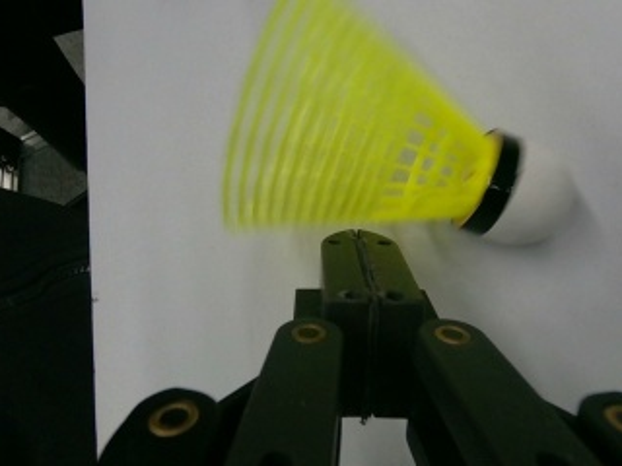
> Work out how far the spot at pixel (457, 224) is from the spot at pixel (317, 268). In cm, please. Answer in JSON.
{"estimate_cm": 4.2}
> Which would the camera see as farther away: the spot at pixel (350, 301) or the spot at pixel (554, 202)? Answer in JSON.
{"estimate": "spot at pixel (554, 202)"}
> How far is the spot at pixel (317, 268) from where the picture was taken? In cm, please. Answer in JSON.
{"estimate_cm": 12.7}
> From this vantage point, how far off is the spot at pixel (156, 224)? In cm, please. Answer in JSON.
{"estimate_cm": 15.9}
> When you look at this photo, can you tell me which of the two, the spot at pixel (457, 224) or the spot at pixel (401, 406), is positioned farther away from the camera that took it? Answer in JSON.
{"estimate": "spot at pixel (457, 224)"}
